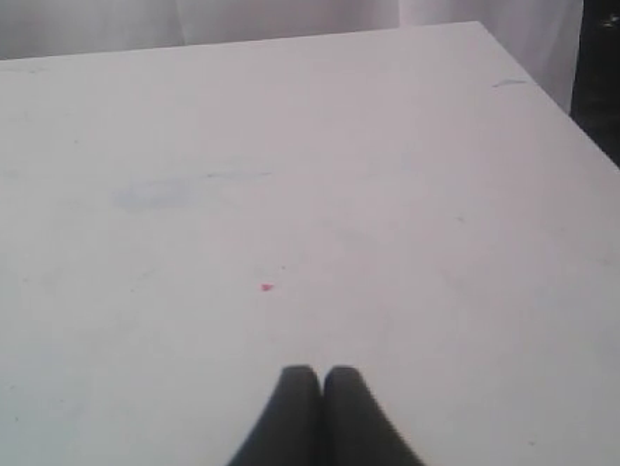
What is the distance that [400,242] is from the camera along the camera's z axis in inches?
15.78

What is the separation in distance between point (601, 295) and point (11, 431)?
0.293m

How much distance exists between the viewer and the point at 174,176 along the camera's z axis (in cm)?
45.5

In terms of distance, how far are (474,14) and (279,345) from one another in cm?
50.5

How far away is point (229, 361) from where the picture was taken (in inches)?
13.04

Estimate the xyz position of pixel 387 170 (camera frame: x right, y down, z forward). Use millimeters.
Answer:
(52, -42, 460)

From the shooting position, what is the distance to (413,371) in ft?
1.069

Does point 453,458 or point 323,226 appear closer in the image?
point 453,458

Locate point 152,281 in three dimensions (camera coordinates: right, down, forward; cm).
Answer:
(-8.5, 2.6, 37.3)

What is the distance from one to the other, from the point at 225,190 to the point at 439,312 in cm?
16.3

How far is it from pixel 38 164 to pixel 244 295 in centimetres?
19.5

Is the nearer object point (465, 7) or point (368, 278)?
point (368, 278)

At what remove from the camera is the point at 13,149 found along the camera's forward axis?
48.3 cm

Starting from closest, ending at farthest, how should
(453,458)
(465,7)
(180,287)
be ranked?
(453,458), (180,287), (465,7)

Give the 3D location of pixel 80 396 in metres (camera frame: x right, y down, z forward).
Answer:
(-0.104, 0.074, 0.315)

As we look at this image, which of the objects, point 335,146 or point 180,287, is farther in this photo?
point 335,146

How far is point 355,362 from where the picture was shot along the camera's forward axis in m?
0.330

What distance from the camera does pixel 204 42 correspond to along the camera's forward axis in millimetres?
724

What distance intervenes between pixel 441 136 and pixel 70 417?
1.022 feet

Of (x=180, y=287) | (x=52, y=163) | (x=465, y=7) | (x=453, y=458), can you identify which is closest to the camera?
(x=453, y=458)

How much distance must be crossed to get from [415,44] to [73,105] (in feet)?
0.976

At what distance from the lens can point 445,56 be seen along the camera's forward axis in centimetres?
59.7

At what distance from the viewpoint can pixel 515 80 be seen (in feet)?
1.839
